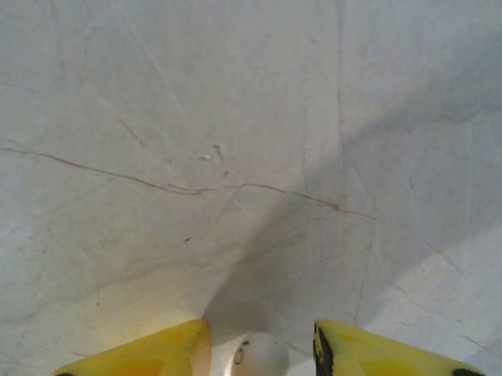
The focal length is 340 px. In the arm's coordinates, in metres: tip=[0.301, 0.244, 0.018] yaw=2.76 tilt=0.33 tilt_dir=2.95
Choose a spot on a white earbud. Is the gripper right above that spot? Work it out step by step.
White earbud: at (257, 372)
Spot straight below the gripper: (261, 336)
Gap right in the picture ≈ -0.004 m
Gap up in the picture ≈ -0.005 m
Picture right, in the arm's axes = (cos(yaw), sin(yaw)) = (cos(2.76), sin(2.76)) = (-0.928, 0.372)
Picture up, in the arm's axes = (-sin(yaw), cos(yaw)) = (-0.372, -0.928)
Move = gap right × picture right + gap up × picture up = -0.004 × (-0.928, 0.372) + (-0.005) × (-0.372, -0.928) = (0.006, 0.003) m
Target = tip + move = (0.301, 0.244) + (0.006, 0.003) = (0.307, 0.247) m
Length of the move = √(0.006² + 0.003²) = 0.007 m
Lined up (within 0.02 m)? 0.007 < 0.02, so yes
